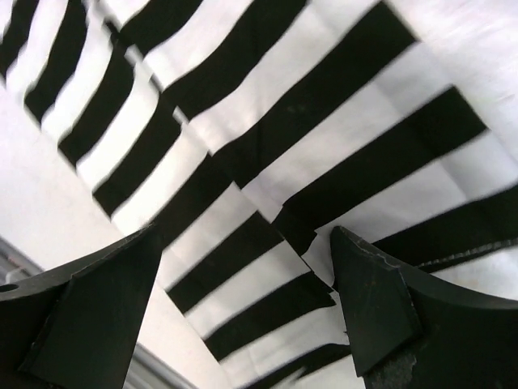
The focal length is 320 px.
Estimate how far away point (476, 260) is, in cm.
12.4
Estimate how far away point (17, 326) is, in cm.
6.1
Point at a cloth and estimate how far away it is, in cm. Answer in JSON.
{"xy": [248, 126], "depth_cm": 15.1}
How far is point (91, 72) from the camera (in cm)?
18.6
